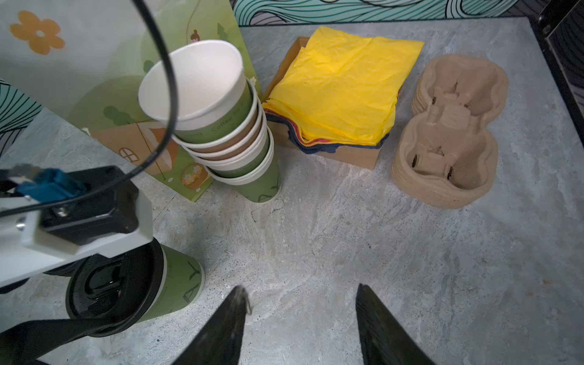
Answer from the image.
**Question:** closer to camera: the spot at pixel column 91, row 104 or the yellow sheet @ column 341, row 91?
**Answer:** spot at pixel column 91, row 104

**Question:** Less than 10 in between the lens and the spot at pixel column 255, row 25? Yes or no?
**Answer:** No

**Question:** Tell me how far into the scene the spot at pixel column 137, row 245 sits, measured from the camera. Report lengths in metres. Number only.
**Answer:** 0.137

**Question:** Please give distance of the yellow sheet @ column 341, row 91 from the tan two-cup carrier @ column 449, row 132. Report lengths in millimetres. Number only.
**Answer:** 173

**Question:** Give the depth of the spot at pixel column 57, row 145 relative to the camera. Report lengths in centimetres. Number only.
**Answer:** 44.9

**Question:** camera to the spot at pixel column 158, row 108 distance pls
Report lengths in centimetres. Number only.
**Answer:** 16.9

